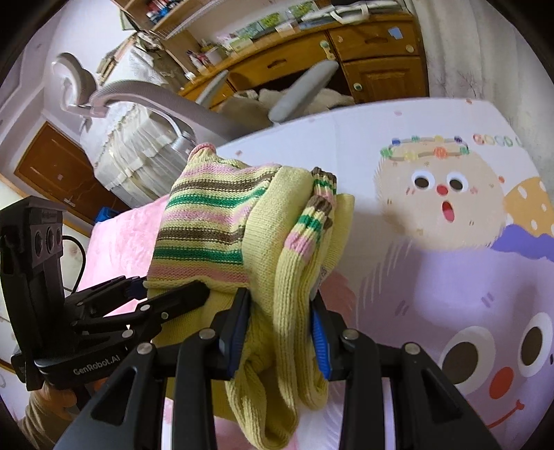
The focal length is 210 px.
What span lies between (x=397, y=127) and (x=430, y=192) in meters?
0.120

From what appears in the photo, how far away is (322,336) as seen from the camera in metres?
0.080

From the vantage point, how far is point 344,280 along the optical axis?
0.661ft

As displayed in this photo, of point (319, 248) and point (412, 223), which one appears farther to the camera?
point (412, 223)

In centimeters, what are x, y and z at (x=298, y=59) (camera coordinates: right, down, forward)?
(8.4, -71.8, 62.3)

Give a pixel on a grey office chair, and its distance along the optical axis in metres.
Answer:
(166, 104), 0.295 metres

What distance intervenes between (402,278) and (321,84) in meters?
0.432

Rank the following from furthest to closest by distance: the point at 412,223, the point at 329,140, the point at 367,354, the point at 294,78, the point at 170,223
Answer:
the point at 294,78 > the point at 329,140 > the point at 412,223 > the point at 170,223 > the point at 367,354

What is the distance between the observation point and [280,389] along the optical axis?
0.090m

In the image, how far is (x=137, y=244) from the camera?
0.727m

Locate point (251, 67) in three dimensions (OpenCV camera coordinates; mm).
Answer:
(-113, -738, 692)

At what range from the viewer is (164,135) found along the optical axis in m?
1.010

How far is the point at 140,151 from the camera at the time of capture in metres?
1.148

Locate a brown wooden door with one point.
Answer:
(52, 166)

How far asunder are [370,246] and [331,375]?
163 mm

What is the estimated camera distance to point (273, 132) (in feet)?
1.188

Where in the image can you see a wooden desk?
(346,52)

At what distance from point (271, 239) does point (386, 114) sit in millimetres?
299

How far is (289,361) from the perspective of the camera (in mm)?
91

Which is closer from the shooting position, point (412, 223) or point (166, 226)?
point (166, 226)
